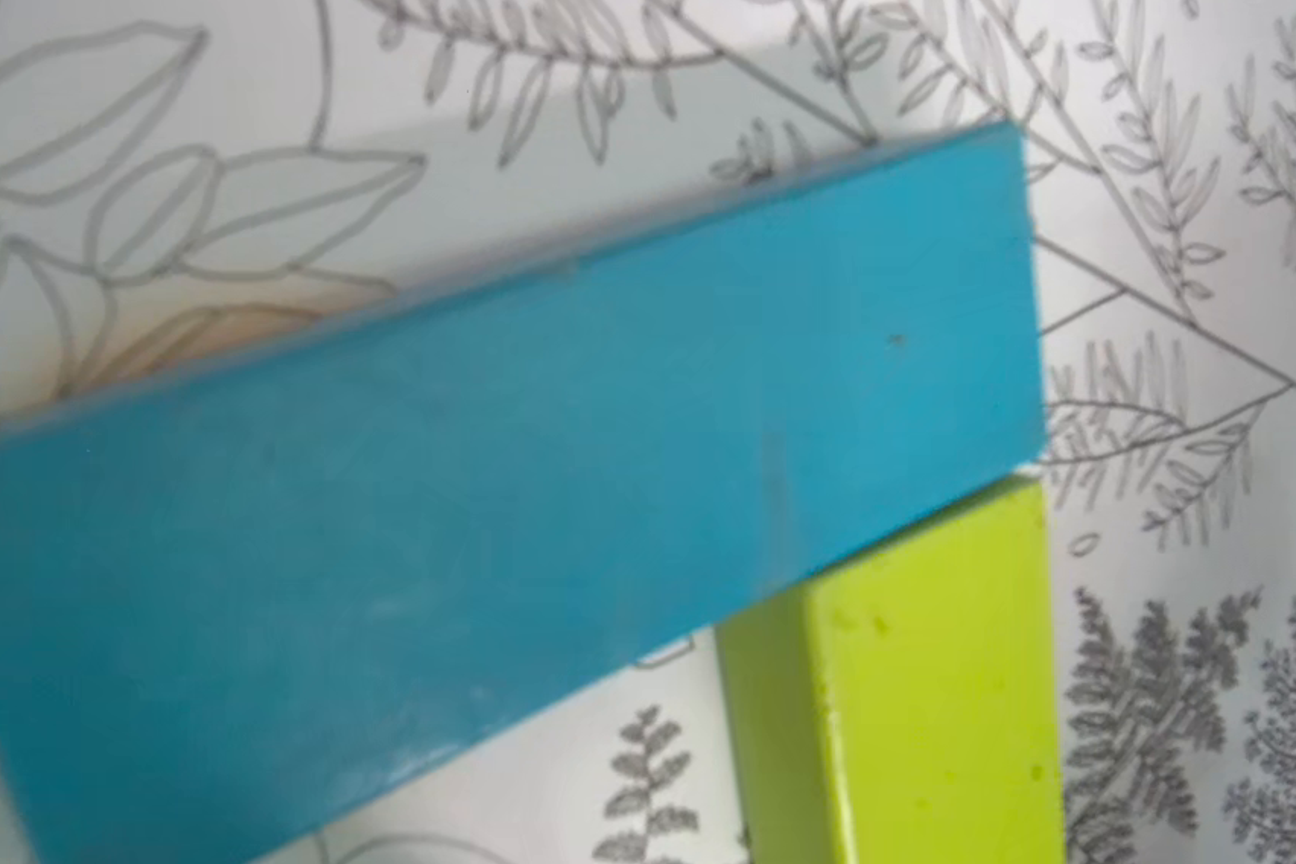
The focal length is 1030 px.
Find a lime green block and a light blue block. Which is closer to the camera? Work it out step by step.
Lime green block: pixel (889, 679), depth ≈ 9.1 cm
Light blue block: pixel (300, 559), depth ≈ 6.4 cm
Compare the depths: 6.4 < 9.1
Closer to the camera: light blue block
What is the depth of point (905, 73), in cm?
10.0
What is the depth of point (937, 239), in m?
0.085
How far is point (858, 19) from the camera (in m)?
0.096
